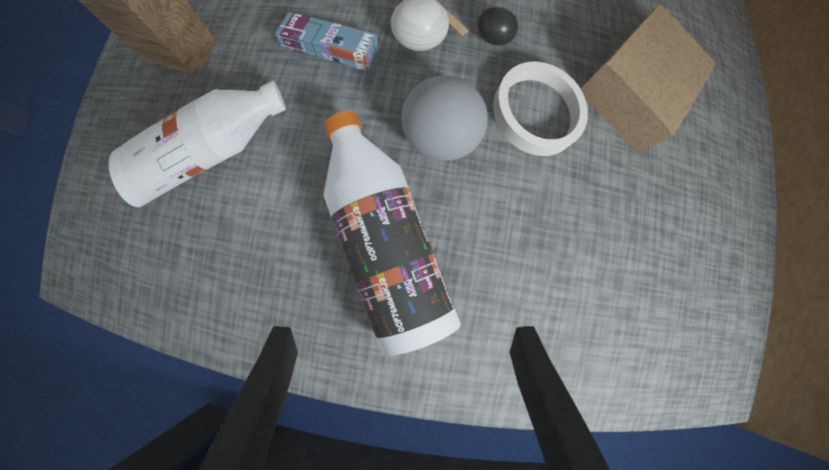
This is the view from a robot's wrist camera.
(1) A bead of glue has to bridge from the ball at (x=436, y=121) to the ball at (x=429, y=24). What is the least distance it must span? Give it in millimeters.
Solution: 45 millimeters.
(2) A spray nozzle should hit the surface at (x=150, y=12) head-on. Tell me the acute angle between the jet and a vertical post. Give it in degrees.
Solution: 90°.
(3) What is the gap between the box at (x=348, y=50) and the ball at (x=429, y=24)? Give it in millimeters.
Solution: 16 millimeters.
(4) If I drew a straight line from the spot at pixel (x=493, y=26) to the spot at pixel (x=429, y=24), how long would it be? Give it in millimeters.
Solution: 67 millimeters.
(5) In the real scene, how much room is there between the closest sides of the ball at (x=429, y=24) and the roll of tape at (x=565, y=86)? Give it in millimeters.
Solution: 70 millimeters.
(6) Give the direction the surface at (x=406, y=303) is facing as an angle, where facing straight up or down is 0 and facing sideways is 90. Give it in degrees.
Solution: 1°.
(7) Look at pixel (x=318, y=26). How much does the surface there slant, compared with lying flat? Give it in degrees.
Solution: 0°.
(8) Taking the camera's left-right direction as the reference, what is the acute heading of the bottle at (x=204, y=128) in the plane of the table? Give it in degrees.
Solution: 24°.
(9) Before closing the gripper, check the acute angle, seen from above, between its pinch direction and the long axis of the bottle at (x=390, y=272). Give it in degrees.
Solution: 69°.
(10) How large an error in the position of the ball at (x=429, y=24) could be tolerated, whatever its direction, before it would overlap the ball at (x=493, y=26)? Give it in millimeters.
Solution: 32 millimeters.
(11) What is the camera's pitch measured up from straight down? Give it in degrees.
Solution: 6°.
